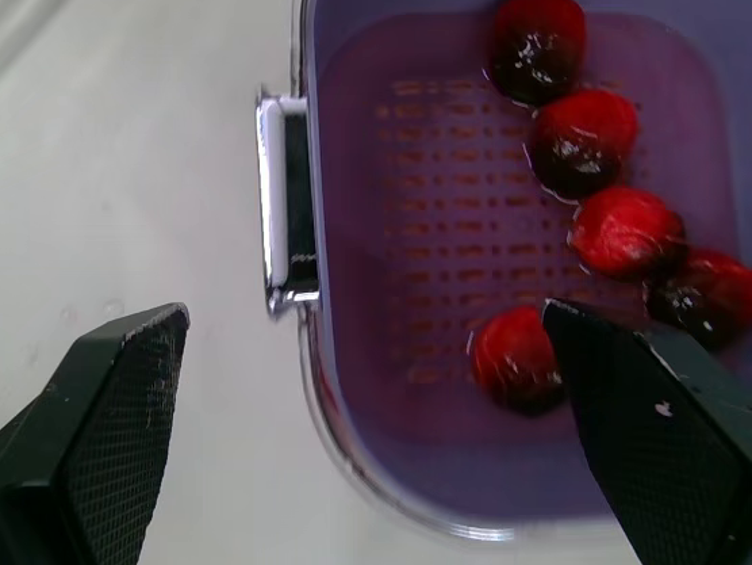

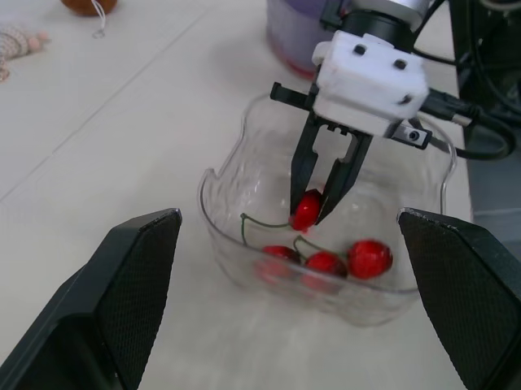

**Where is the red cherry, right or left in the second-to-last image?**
right

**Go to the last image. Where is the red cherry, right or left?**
right

